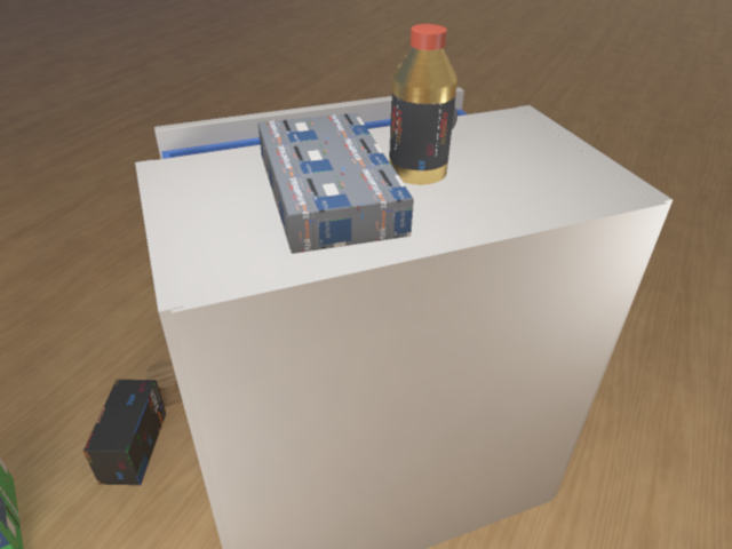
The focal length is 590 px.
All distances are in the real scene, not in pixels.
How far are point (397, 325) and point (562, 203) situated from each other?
0.625 ft

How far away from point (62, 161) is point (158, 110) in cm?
40.4

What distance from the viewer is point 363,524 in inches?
27.00

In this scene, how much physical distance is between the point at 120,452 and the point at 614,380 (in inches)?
31.85

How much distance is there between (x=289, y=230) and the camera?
452mm

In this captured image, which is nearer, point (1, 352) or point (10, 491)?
point (10, 491)

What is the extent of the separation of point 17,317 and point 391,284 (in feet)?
3.151

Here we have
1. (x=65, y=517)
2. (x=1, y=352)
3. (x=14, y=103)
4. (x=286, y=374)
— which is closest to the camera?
(x=286, y=374)

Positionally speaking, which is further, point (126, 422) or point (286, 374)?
point (126, 422)

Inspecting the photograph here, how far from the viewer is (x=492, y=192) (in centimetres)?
54.9

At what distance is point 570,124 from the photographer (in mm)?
1893

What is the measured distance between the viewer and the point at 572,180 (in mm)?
570

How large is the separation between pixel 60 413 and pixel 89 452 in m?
0.191

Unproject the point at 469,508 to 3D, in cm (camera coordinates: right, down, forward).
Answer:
(13.5, 30.5, 76.3)

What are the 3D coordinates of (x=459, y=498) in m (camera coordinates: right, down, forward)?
(0.117, 0.281, 0.735)

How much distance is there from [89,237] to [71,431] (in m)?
0.564

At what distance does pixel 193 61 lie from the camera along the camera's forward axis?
7.574ft

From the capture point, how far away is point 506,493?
0.776 m

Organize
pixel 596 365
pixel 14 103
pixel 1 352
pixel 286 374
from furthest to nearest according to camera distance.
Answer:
pixel 14 103 > pixel 1 352 > pixel 596 365 > pixel 286 374

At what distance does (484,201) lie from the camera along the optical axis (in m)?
0.535

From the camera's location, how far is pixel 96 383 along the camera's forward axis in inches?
39.52

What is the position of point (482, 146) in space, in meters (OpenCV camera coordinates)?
(0.124, -0.136, 0.624)
